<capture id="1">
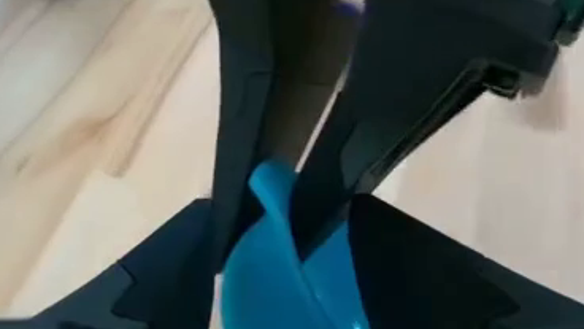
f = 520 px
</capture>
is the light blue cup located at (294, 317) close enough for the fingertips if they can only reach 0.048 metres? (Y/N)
Y
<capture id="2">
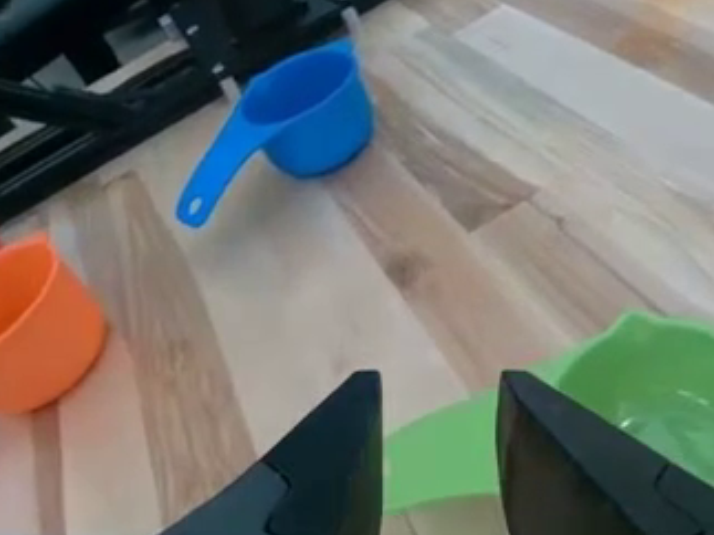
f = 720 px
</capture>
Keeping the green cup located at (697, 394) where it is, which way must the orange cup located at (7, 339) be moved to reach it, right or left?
right
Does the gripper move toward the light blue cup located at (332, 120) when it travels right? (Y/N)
N
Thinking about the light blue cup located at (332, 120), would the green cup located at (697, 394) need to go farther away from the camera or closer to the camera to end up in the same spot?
farther
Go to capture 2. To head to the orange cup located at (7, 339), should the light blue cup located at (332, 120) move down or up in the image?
down
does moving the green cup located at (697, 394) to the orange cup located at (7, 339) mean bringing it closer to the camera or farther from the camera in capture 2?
farther
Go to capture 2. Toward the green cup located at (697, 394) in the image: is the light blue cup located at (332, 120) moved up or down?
down
